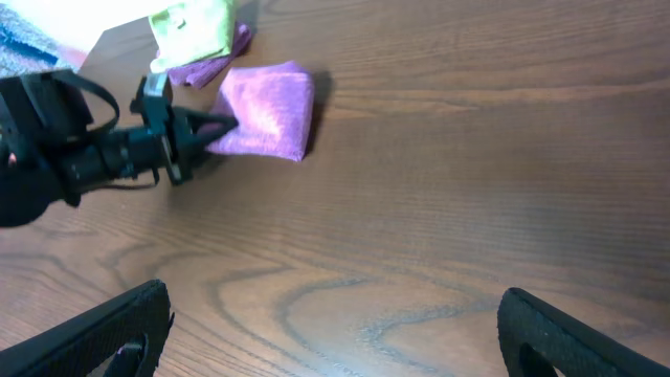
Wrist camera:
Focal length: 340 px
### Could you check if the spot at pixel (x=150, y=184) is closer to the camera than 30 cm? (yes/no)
No

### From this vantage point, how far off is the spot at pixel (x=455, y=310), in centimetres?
Roughly 26.6 cm from the viewpoint.

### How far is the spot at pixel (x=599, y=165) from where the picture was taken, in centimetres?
Approximately 26.5 cm.

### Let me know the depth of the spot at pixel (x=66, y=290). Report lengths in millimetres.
It's 491 mm away.

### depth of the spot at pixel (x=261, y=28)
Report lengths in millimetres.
I'd say 561 mm.

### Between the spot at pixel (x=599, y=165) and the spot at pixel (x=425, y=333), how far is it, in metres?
About 0.190 m apart.

